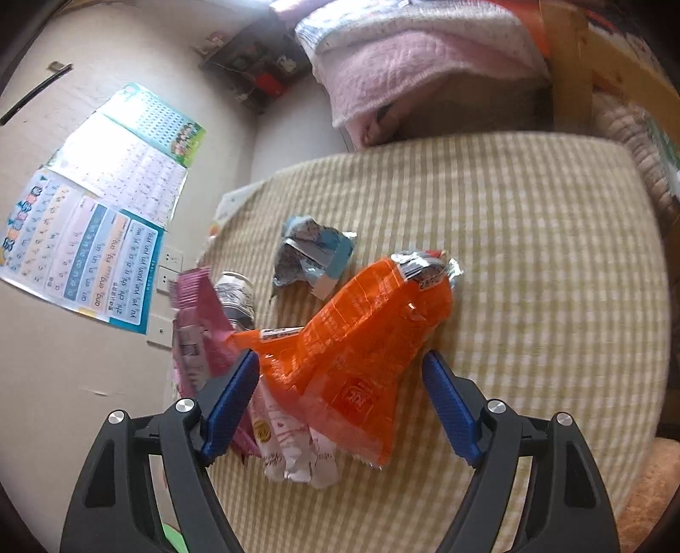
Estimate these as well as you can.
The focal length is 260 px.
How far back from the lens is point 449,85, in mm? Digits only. 192
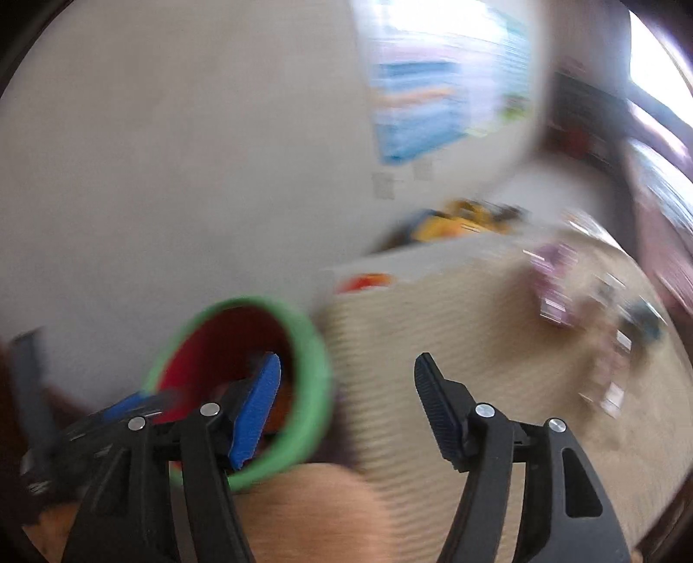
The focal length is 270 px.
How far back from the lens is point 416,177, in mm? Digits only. 744
